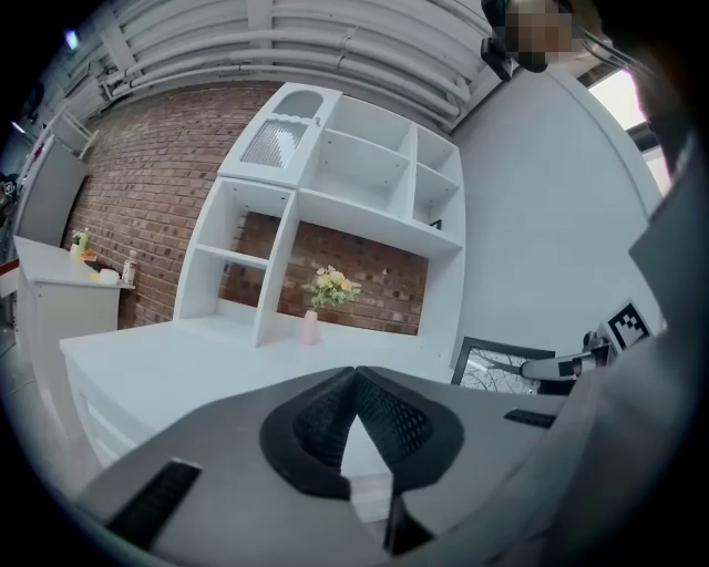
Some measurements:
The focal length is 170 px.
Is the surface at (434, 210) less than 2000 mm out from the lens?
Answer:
Yes
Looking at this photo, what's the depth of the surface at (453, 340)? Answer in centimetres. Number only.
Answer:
58.2
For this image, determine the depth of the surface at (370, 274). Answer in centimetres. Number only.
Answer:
85.0
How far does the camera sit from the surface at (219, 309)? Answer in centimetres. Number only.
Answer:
59.0
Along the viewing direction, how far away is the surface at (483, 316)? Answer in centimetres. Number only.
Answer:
78.2
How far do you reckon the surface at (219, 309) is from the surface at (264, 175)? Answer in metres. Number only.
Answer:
0.556
